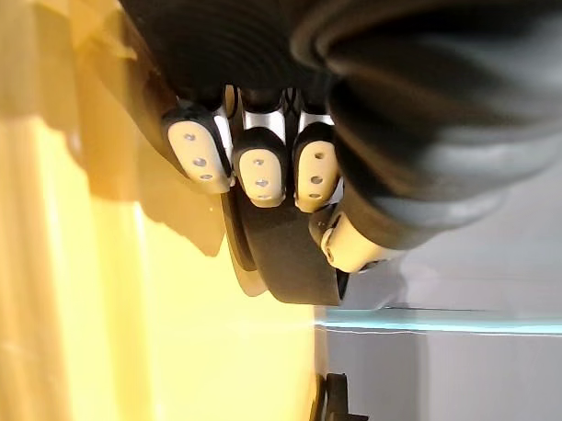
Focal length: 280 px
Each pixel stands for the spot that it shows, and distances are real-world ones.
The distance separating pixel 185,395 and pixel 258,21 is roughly 5 inches.
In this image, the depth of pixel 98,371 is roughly 3 inches.
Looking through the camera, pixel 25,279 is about 3 inches away.
